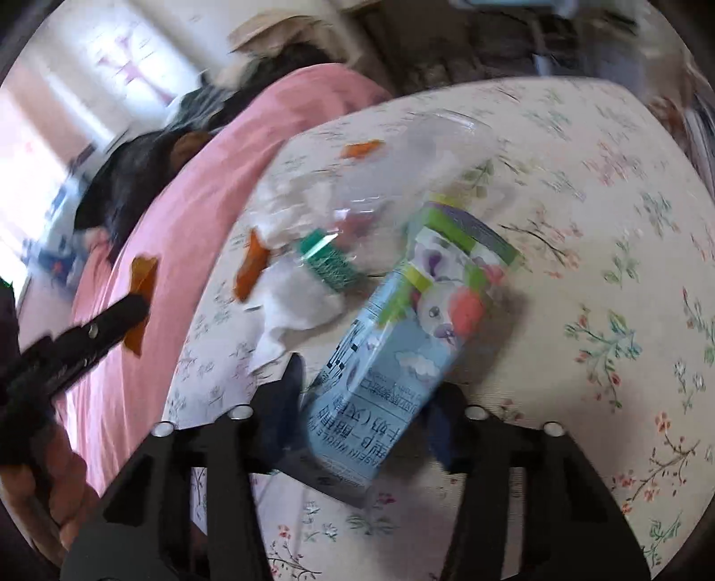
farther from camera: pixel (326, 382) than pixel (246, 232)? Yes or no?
no

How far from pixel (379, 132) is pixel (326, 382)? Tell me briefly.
25.8 cm

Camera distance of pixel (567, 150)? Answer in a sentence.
It's about 14.1 cm away.

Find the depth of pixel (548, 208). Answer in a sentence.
That's 13.4 cm.

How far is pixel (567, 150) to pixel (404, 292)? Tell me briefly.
About 18.5 cm, straight-line.

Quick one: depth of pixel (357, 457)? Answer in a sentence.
It's 8.1 cm away.

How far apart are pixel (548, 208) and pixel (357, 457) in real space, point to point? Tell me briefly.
About 16.8 cm, straight-line.

